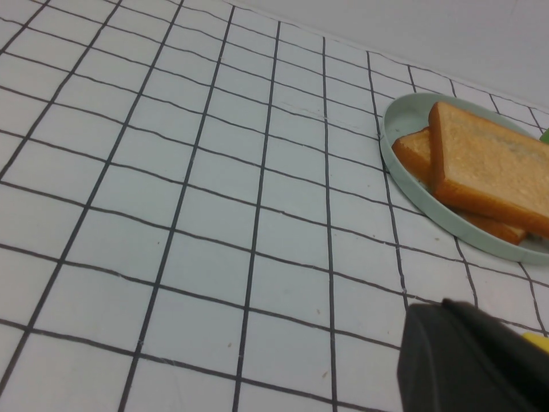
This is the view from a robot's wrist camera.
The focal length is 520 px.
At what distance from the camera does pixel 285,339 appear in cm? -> ~26.1 centimeters
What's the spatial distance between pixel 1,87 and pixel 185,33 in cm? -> ~17.4 centimeters
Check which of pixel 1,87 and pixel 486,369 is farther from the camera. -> Pixel 1,87
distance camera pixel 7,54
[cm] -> ~34.0 centimeters
